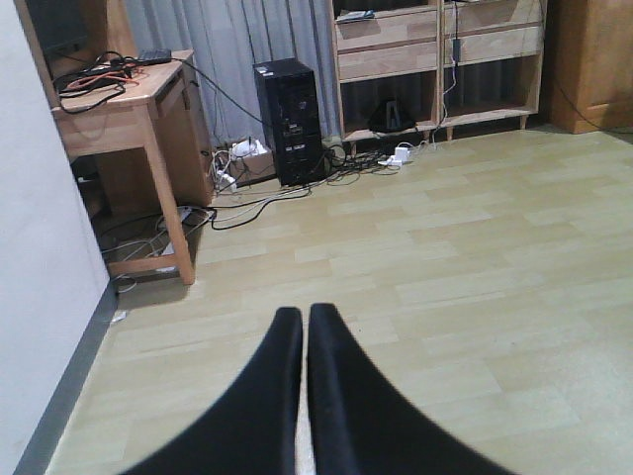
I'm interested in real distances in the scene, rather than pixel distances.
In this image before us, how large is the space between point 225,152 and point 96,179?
695 mm

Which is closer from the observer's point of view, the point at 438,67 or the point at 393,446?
the point at 393,446

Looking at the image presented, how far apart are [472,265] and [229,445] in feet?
5.952

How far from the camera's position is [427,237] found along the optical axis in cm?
198.1

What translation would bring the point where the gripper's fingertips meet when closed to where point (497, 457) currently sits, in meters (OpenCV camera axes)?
(0.419, 0.497, 0.963)

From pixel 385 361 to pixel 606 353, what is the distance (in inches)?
22.86

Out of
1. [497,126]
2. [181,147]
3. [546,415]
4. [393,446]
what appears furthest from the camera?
[497,126]

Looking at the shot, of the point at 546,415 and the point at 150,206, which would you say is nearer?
the point at 546,415

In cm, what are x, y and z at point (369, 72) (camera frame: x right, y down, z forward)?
(35.8, -80.5, 274.7)

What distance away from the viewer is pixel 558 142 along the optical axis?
8.986ft

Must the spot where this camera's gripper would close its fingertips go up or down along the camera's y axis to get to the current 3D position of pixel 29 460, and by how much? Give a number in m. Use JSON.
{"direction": "down", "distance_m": 0.533}

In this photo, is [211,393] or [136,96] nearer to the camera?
[211,393]

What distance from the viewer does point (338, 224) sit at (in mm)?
2191

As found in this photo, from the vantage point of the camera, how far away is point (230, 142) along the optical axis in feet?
10.429

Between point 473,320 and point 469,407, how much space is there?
13.38 inches

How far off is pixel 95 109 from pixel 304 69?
115.0 cm

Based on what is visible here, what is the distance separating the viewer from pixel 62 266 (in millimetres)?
1456

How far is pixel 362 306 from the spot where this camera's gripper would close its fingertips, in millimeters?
1545

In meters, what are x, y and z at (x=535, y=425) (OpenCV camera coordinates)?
(0.532, 0.482, 1.147)

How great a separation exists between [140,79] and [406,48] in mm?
1501

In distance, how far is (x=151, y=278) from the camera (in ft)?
6.478

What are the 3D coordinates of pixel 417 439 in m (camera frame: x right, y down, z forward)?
(0.015, 0.030, 0.066)

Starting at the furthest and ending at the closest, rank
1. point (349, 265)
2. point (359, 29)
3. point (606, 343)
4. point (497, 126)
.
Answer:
point (497, 126) → point (359, 29) → point (349, 265) → point (606, 343)

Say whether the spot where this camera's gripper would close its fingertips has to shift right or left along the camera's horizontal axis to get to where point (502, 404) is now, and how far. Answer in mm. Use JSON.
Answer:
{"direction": "right", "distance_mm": 482}

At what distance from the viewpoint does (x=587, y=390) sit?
1.215 meters

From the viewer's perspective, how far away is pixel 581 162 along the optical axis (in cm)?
245.7

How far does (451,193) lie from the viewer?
7.636 ft
